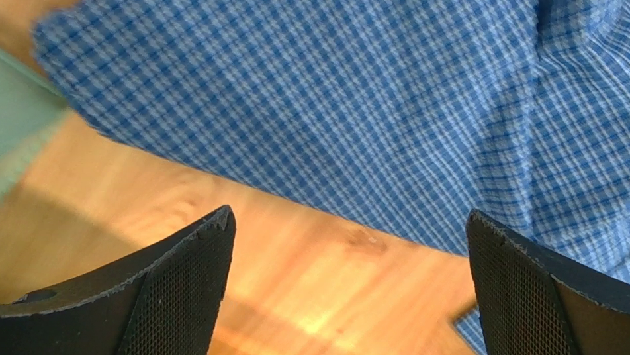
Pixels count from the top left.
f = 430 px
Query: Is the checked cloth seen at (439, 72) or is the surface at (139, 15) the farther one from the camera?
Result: the checked cloth seen at (439, 72)
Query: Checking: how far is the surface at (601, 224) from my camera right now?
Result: 24.0cm
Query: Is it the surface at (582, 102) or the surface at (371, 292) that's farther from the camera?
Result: the surface at (371, 292)
